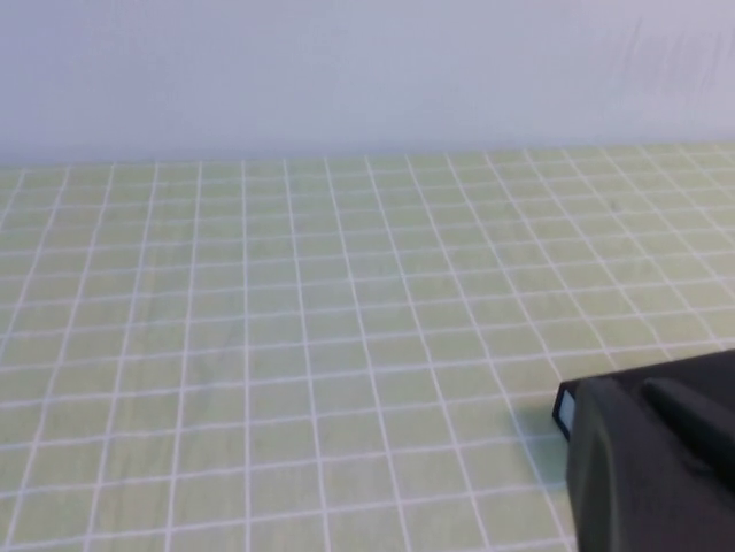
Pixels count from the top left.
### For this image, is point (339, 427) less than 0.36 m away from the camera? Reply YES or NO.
NO

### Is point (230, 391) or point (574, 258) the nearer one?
Point (230, 391)

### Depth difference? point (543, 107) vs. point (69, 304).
0.218 m

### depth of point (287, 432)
0.503 m

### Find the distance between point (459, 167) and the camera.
0.832 m

